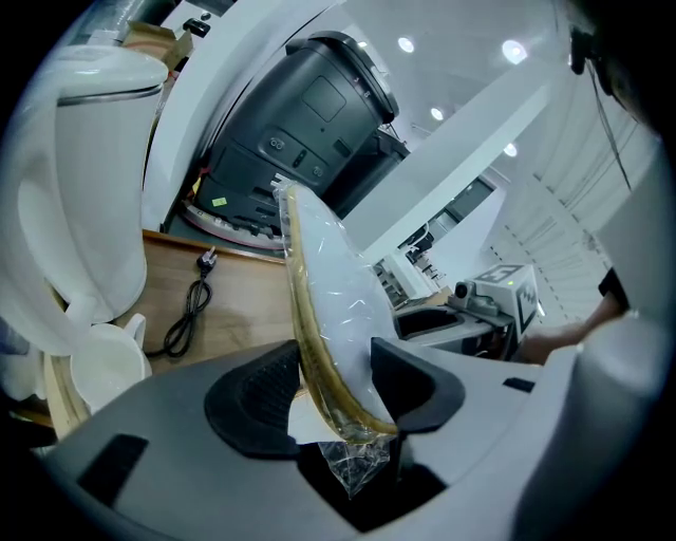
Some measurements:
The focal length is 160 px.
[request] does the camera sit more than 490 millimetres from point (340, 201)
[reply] yes
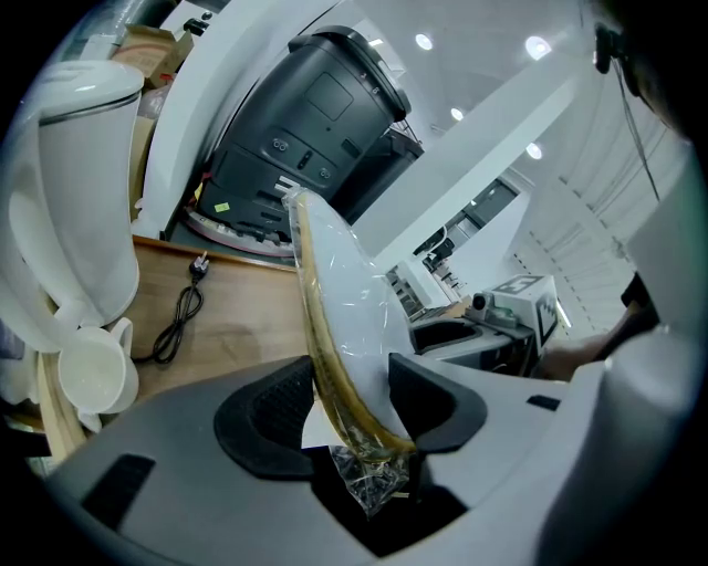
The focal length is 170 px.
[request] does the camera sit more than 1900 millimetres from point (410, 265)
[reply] no
